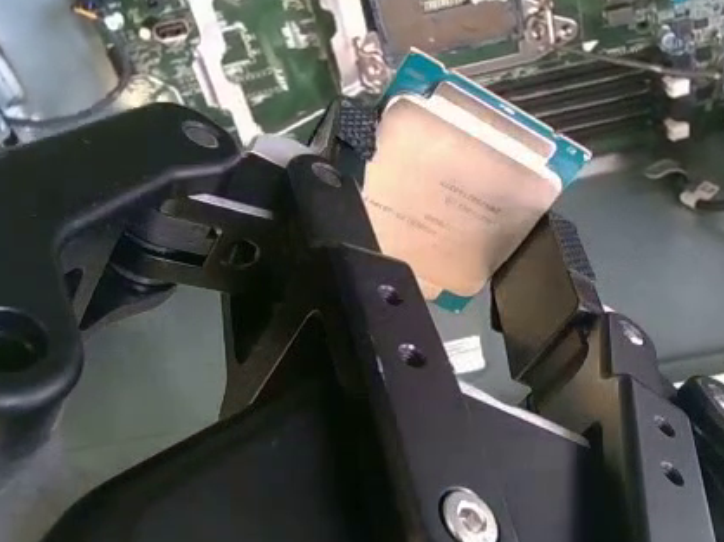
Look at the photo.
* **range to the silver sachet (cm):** not visible
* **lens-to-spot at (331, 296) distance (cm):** 8.7
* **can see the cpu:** 1
